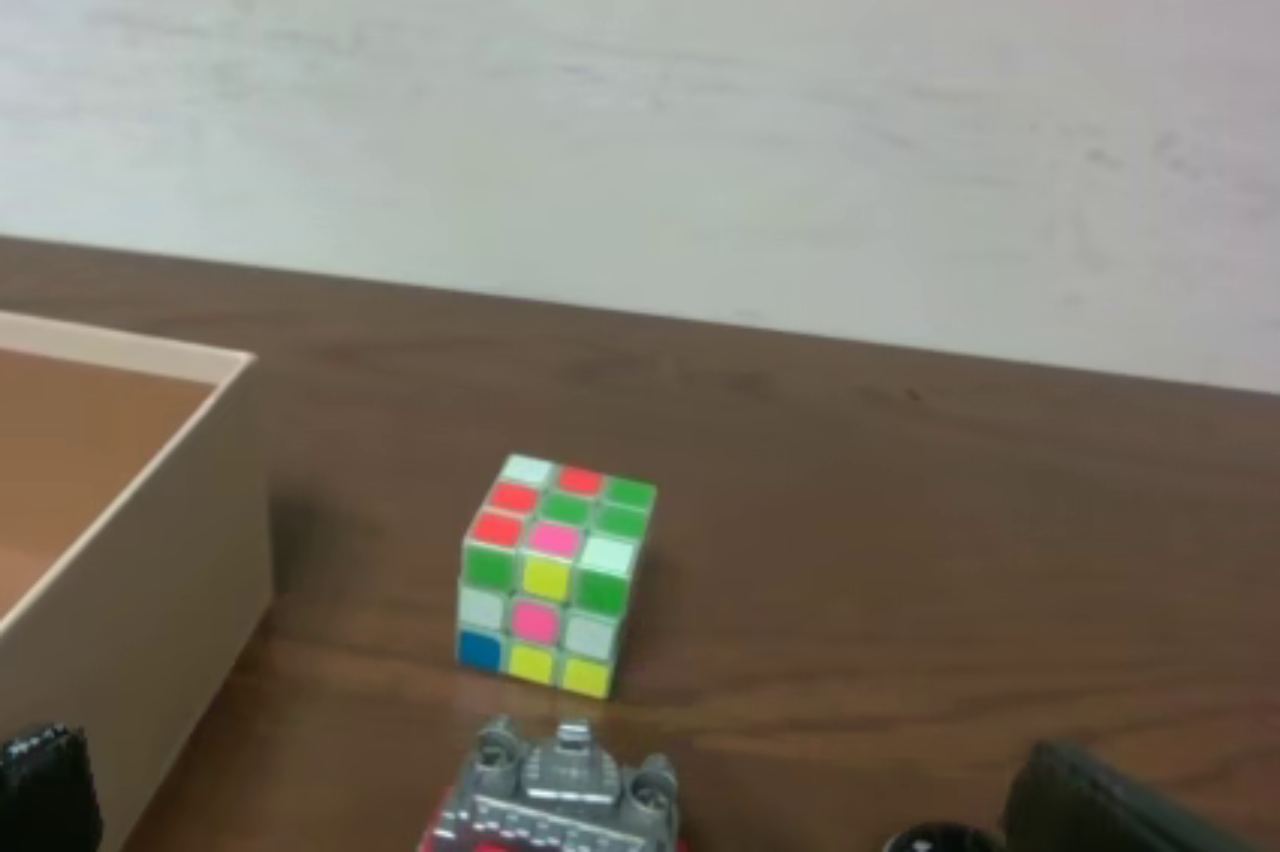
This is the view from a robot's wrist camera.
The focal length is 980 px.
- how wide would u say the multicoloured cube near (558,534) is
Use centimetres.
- Around 5.4 centimetres across.
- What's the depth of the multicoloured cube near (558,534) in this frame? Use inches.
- It's 12.5 inches away.
